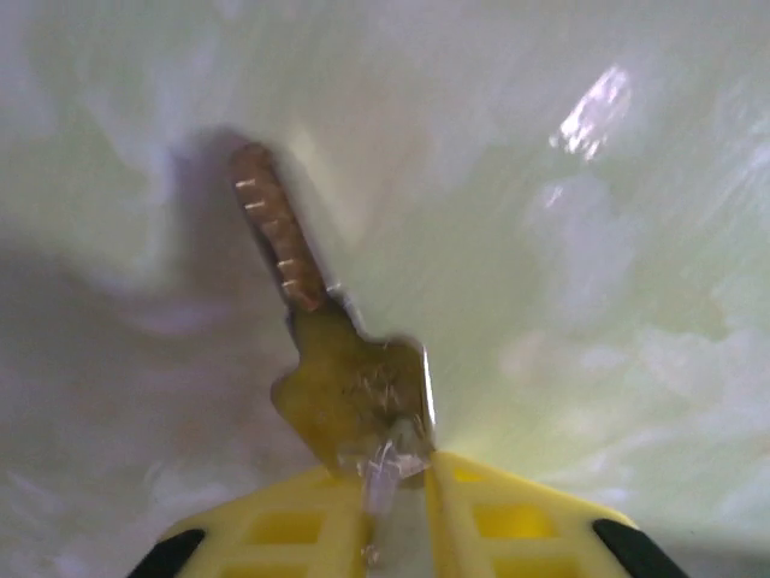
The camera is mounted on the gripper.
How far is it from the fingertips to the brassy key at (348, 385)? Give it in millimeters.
27 mm
